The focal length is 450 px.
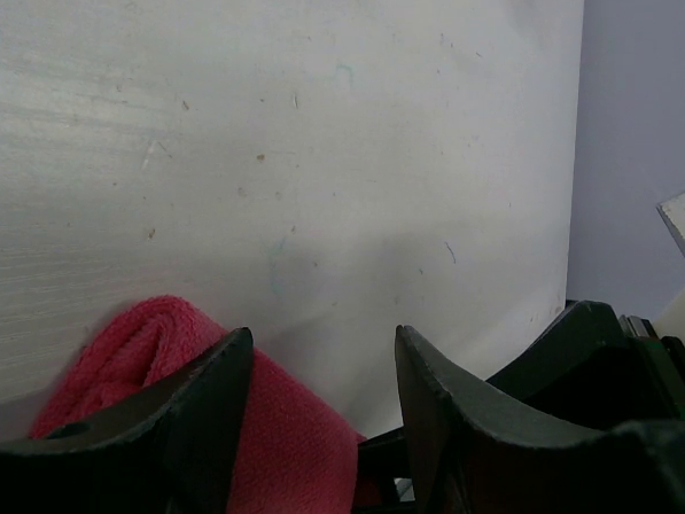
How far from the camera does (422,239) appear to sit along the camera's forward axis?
0.27m

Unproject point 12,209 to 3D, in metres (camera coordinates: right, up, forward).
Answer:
(-0.076, 0.011, 0.102)

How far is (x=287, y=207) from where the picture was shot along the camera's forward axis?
0.573ft

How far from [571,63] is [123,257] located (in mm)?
634

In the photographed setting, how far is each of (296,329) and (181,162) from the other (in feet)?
0.27

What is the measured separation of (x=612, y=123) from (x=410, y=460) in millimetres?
696

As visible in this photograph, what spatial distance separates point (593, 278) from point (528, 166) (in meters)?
0.35

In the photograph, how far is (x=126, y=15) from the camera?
120mm

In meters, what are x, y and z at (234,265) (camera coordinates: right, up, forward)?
(-0.037, -0.003, 0.156)

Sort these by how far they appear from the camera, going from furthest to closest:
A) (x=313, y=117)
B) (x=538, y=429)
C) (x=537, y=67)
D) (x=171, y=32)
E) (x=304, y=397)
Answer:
1. (x=537, y=67)
2. (x=313, y=117)
3. (x=304, y=397)
4. (x=171, y=32)
5. (x=538, y=429)

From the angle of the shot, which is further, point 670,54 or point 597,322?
point 670,54

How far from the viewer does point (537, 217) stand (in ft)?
1.60

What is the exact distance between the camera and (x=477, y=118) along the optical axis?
1.073 feet

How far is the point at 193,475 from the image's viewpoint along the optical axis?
8.9cm

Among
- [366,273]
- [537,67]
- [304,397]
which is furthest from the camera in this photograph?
[537,67]

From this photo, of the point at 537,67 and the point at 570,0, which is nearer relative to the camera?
the point at 537,67

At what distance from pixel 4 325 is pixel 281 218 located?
94 millimetres

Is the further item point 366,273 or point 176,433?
point 366,273

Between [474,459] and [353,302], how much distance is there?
152 millimetres

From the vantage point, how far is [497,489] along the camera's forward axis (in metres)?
0.06

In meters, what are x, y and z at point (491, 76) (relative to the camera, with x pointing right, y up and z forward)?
(0.115, 0.140, 0.342)

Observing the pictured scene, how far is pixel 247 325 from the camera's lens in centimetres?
16.2

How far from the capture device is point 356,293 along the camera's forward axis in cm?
21.6
